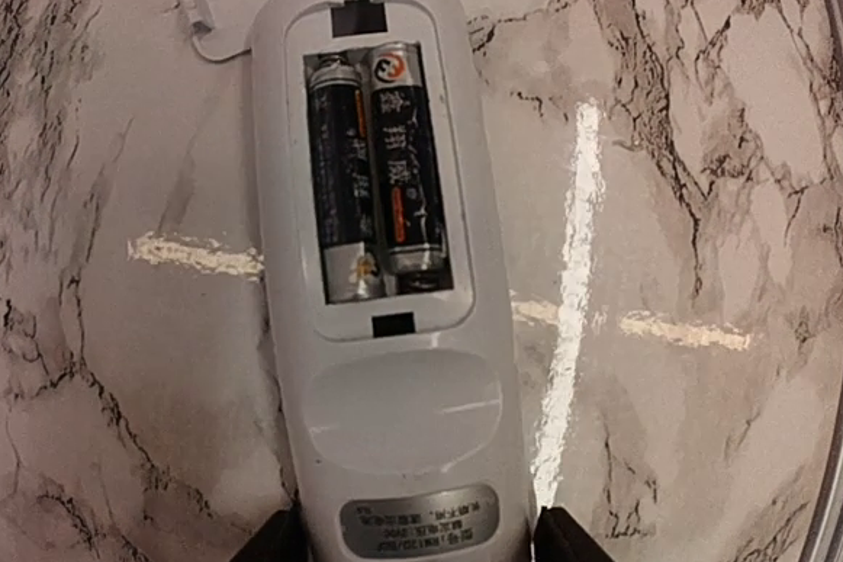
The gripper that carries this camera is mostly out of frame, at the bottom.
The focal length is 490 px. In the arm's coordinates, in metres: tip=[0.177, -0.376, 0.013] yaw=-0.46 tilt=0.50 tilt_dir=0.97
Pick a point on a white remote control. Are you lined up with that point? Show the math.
White remote control: pixel (395, 445)
Going straight down, the gripper lands at: (420, 535)
Error right in the image ≈ -0.004 m
Error up in the image ≈ 0.025 m
Image right, in the arm's axes = (cos(yaw), sin(yaw)) = (cos(-0.46), sin(-0.46)) = (0.896, -0.444)
Image up, in the arm's axes = (-sin(yaw), cos(yaw)) = (0.444, 0.896)
Move = error right × image right + error up × image up = -0.004 × (0.896, -0.444) + 0.025 × (0.444, 0.896) = (0.008, 0.024) m
Goal = tip + move = (0.177, -0.376) + (0.008, 0.024) = (0.185, -0.352) m
Distance to move = √(0.008² + 0.024²) = 0.025 m
Lined up (within 0.02 m)? 0.025 ≥ 0.02, so no
